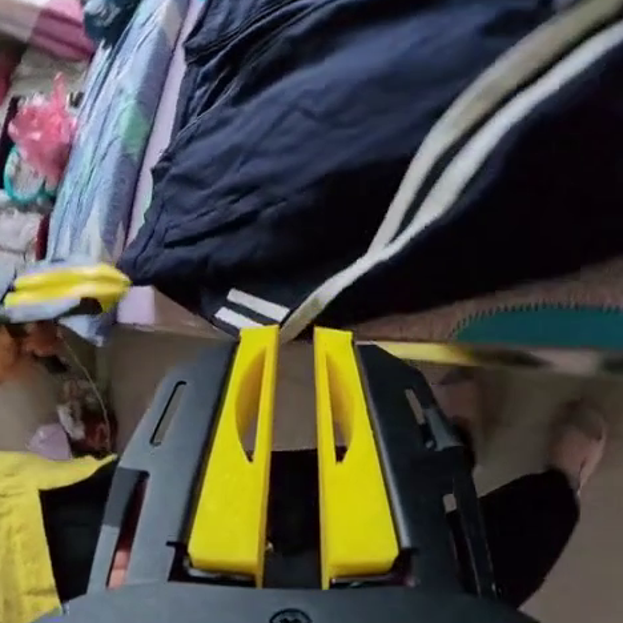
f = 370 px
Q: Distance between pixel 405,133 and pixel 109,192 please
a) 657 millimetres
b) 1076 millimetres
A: a
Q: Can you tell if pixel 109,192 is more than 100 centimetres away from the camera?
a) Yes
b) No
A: b
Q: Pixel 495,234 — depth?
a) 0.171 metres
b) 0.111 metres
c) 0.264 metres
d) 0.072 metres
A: a
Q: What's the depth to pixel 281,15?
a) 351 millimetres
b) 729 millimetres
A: a
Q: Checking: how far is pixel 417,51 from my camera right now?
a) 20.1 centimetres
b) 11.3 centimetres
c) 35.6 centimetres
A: a
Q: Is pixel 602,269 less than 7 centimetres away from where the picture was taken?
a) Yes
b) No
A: b
